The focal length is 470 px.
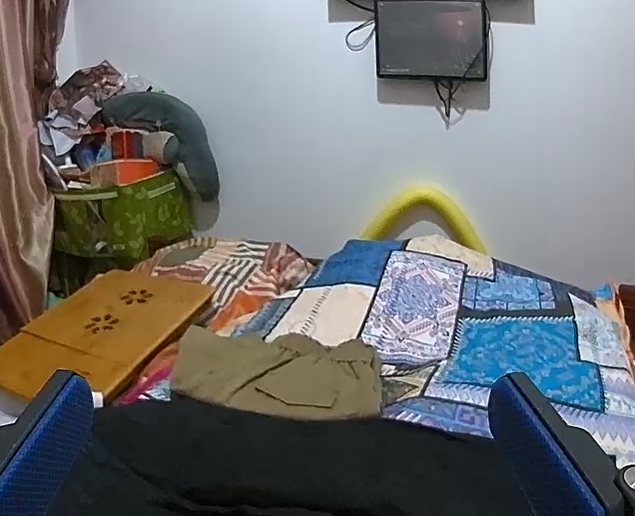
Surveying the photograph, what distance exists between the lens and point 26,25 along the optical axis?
1.63m

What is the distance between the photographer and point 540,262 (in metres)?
1.72

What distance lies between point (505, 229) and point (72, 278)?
1906 mm

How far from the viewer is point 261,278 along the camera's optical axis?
4.241 ft

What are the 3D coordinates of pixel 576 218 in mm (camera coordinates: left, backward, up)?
(-984, -1608, 144)

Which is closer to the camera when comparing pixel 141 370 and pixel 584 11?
pixel 141 370

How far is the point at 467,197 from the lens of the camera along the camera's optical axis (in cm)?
173.0

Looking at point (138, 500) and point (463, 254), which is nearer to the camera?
point (138, 500)

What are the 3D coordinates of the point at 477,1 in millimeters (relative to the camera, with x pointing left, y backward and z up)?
(-562, -1388, 867)

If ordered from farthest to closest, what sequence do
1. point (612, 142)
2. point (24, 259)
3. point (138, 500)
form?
1. point (24, 259)
2. point (612, 142)
3. point (138, 500)

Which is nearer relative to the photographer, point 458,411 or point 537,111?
point 458,411

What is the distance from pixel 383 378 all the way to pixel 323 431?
0.21 m

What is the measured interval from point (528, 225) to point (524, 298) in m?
0.91

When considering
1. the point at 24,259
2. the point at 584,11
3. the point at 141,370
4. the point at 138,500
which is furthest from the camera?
the point at 24,259

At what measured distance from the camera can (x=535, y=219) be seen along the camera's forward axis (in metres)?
1.67

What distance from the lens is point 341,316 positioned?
904 millimetres

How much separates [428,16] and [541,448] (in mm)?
1662

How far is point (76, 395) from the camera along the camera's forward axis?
4.01 inches

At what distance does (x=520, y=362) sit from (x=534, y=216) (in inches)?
45.27

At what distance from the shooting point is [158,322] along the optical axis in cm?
97.5

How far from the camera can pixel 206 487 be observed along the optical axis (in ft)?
1.45

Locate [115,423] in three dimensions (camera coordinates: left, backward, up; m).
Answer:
(0.248, -0.526, -0.207)

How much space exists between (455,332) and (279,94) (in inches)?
52.13
